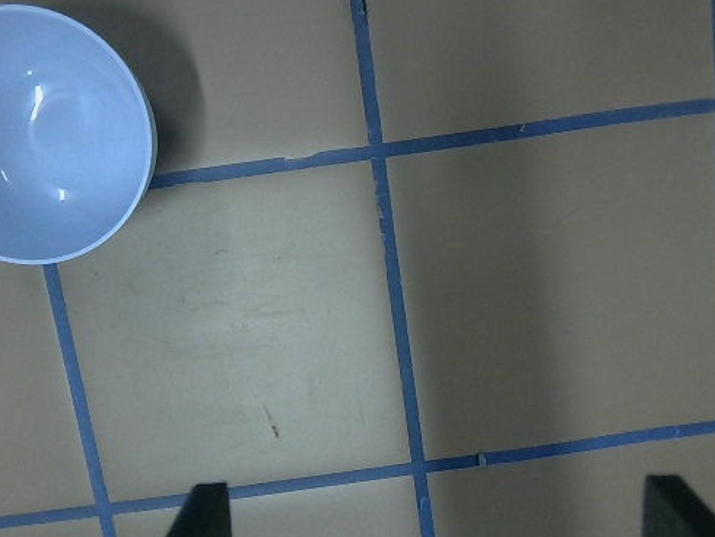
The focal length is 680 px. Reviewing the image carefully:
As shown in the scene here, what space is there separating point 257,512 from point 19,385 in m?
0.20

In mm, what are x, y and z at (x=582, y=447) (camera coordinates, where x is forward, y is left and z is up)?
(509, -170, -135)

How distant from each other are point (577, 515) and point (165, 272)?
0.36m

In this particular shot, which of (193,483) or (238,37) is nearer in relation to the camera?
(238,37)

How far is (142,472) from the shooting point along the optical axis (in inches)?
20.34

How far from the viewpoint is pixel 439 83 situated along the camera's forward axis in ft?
1.50

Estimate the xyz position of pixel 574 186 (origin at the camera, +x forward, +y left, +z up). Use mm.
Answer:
(469, -152, 58)

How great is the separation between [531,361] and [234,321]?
0.719 feet

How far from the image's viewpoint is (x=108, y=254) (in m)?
0.48

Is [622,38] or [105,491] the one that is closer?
[622,38]

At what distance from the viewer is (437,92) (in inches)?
18.03

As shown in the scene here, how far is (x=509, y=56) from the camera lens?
1.484 ft

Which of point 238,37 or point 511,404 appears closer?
point 238,37

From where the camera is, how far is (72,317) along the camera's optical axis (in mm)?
493

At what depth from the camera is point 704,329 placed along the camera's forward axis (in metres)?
0.49

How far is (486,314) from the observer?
48.9cm

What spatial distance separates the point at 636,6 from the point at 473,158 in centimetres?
14.7

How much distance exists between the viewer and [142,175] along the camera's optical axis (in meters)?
0.41

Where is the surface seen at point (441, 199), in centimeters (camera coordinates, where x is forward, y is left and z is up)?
(47.3, -5.9, 4.9)

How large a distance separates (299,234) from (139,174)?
113 mm

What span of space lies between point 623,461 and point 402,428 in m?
0.17
